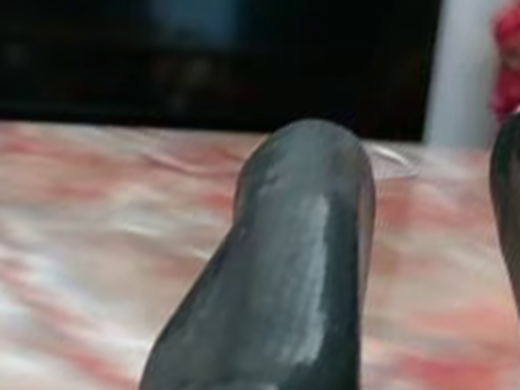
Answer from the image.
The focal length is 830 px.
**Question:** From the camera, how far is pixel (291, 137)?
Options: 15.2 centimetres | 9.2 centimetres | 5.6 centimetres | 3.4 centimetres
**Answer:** 9.2 centimetres

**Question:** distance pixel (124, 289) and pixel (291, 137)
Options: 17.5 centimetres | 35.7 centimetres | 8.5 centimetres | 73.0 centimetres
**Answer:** 35.7 centimetres

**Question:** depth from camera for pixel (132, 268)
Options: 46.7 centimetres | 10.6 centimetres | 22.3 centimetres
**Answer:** 46.7 centimetres

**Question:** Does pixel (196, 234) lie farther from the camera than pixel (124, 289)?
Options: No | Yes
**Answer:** Yes

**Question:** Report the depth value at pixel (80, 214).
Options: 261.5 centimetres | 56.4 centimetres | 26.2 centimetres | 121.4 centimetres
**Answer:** 56.4 centimetres

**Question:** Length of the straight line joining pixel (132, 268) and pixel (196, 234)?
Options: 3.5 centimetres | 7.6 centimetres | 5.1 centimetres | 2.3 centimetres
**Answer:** 7.6 centimetres

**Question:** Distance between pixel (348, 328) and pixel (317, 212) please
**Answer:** 1.2 centimetres

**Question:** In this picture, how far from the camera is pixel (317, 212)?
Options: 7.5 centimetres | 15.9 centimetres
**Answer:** 7.5 centimetres

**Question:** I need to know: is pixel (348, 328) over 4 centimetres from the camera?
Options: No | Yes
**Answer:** Yes

